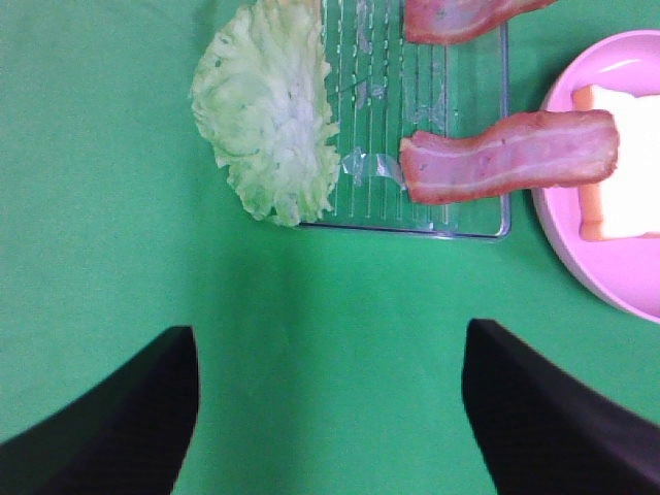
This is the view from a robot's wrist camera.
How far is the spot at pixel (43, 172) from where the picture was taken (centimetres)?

28.7 centimetres

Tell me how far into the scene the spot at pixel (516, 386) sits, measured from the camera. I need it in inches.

3.7 inches

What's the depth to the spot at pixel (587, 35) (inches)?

15.4 inches

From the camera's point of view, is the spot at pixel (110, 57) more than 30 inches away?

No

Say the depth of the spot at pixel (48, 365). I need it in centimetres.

27.6 centimetres

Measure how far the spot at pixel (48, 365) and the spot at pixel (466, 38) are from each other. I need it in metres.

0.322 metres

